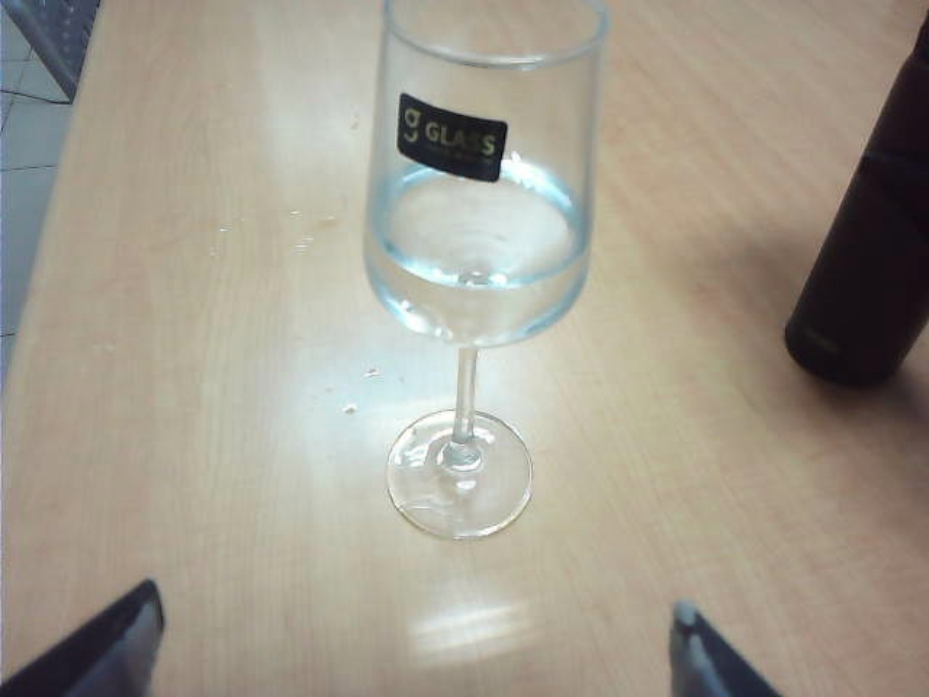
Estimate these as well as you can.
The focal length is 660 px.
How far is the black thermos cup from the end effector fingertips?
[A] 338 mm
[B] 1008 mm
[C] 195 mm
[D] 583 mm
A
